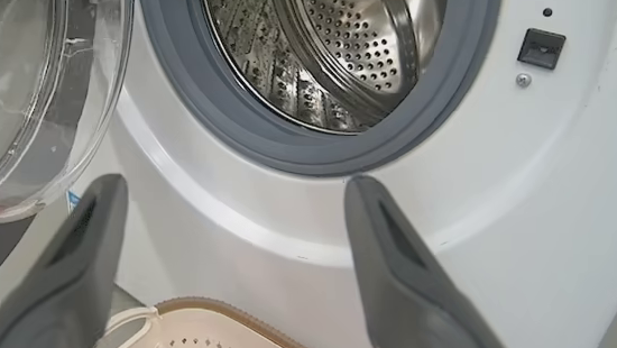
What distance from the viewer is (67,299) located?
0.076 meters

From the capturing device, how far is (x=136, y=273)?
2.276ft

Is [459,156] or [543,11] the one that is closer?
[543,11]

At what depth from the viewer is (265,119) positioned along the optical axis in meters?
0.564

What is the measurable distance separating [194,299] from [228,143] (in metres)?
0.173

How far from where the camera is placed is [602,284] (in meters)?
0.385

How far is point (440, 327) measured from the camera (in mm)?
75

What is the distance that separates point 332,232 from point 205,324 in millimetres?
188

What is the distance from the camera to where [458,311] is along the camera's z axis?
3.03 inches

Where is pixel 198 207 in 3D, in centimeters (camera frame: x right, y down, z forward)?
(-11.8, 3.5, 57.3)

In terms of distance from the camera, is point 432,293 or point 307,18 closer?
point 432,293

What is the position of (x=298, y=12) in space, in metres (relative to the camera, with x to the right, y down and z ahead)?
(-0.018, -0.253, 0.862)

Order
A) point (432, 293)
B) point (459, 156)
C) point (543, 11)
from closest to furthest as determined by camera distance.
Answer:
1. point (432, 293)
2. point (543, 11)
3. point (459, 156)

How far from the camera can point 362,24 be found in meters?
0.816

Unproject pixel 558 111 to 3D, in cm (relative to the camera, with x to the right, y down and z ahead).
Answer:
(15.4, -4.0, 37.3)

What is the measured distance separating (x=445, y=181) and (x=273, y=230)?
0.184 metres

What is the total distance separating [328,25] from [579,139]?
548mm

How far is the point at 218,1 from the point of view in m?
0.737

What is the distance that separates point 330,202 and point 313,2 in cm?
45.1

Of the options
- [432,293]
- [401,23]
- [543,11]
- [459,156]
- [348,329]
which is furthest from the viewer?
[401,23]

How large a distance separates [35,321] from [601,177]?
1.170ft

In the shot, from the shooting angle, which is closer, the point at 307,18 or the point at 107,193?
the point at 107,193

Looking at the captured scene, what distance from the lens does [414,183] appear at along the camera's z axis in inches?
17.72
